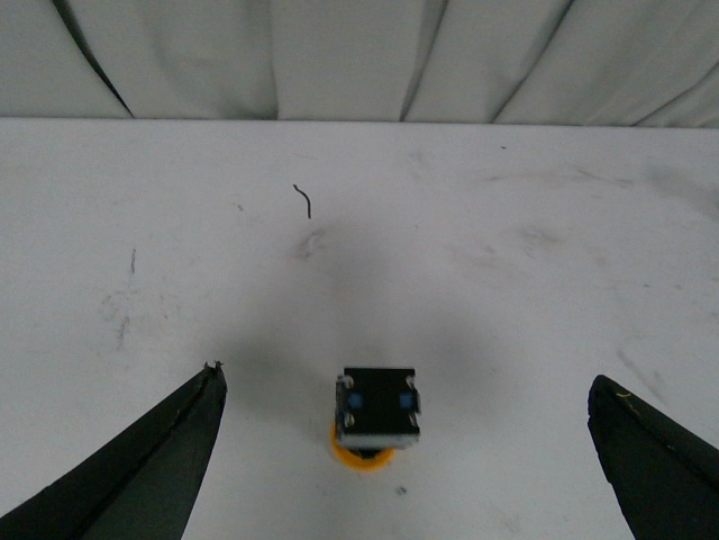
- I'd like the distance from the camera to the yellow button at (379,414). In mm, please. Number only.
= 187
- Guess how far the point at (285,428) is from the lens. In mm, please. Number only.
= 253
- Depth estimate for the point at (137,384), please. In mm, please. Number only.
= 259
